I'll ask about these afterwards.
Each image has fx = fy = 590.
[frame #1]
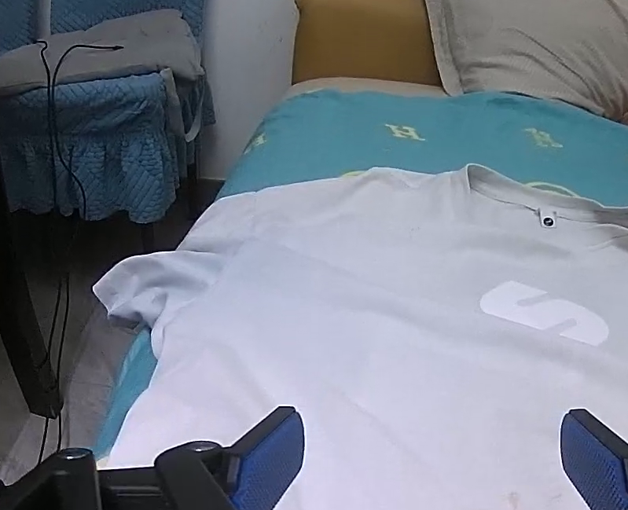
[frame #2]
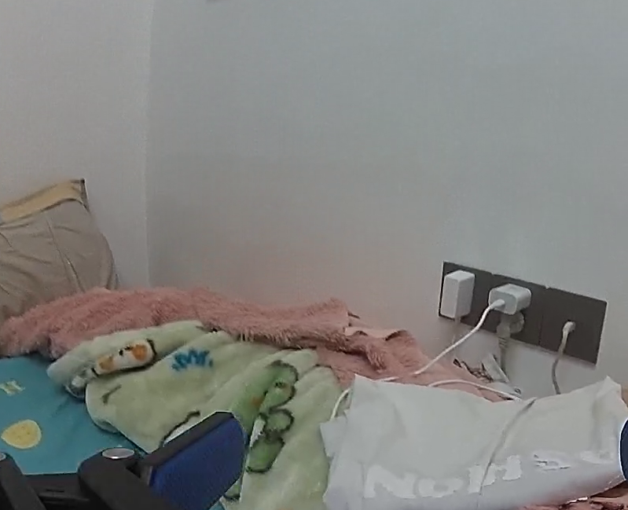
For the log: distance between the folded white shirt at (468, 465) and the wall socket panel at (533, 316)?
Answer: Somewhere around 37.7 centimeters.
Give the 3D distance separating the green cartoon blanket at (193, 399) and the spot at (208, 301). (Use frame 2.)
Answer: They're about 24.7 centimeters apart.
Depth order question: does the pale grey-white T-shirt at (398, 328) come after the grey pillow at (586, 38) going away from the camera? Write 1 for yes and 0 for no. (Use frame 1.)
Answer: 0
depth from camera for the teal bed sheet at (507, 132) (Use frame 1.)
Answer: Somewhere near 77.3 centimeters.
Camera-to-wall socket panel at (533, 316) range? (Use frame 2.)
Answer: Depth: 79.7 centimeters.
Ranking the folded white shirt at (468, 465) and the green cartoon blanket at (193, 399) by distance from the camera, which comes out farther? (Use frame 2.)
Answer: The more distant is the green cartoon blanket.
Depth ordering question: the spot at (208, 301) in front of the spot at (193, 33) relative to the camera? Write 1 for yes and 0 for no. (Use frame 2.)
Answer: 1
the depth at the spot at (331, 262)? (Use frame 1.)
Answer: Close to 46.7 centimeters.
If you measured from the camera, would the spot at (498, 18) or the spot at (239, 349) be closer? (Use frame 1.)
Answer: Closer: the spot at (239, 349)
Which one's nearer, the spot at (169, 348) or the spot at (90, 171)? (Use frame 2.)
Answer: The spot at (169, 348) is nearer the lens.
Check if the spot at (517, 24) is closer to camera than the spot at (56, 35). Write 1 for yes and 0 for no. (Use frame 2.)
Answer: 1
